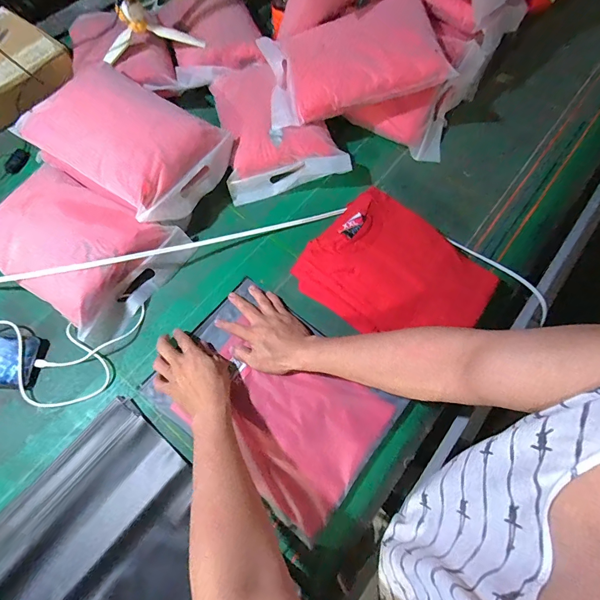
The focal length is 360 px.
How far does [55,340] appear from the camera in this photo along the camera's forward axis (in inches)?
23.46

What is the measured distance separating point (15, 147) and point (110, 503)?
70.4 cm

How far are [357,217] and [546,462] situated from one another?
427 mm

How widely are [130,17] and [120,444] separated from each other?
31.38 inches

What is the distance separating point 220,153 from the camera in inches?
26.78

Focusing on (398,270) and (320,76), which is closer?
(398,270)

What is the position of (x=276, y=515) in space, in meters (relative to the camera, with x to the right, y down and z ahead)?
(-0.032, 0.295, 0.498)

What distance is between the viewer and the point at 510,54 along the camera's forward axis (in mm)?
855

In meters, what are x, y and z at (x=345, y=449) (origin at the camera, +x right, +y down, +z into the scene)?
(0.066, 0.219, 0.532)

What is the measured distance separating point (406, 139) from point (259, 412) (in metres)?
0.62

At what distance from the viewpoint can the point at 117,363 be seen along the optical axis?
58.6cm

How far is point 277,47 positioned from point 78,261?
570mm

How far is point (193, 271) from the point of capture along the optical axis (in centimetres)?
64.4

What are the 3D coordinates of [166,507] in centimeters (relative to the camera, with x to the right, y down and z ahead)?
(-18.9, 29.5, 51.6)

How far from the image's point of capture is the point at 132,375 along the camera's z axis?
22.86 inches

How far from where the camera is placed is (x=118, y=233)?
0.59 meters

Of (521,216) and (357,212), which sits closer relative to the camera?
(357,212)

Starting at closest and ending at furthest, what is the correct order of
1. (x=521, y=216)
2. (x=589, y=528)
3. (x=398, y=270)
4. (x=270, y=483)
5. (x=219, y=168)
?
1. (x=589, y=528)
2. (x=270, y=483)
3. (x=398, y=270)
4. (x=219, y=168)
5. (x=521, y=216)

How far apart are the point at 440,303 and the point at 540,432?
0.968 ft

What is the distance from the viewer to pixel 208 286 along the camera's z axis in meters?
0.64

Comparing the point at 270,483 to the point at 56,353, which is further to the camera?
the point at 56,353

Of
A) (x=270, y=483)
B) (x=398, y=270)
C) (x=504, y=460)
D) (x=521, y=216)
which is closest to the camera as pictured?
(x=504, y=460)

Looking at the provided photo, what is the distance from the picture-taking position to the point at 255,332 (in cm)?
57.6
